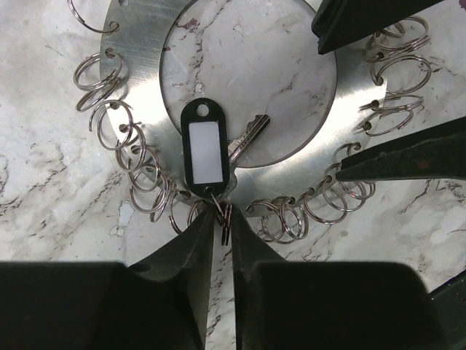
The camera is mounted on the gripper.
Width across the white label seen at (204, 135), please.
1.4cm

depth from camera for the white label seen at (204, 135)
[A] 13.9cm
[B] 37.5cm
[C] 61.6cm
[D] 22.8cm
A

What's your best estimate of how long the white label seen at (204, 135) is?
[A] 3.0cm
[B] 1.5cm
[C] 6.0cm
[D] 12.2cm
A

